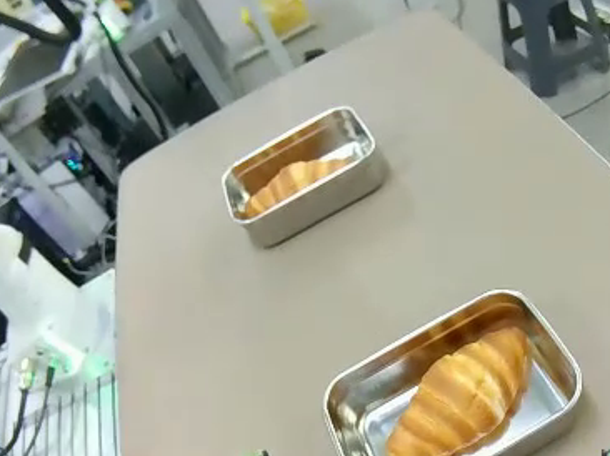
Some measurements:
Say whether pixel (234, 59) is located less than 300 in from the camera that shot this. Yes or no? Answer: yes
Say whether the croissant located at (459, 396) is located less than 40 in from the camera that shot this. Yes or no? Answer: yes
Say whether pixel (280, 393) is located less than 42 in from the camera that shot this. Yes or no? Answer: yes
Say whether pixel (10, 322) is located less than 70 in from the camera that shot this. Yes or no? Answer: yes
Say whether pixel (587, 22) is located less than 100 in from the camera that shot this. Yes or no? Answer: yes
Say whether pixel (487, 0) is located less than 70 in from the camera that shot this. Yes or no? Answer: no
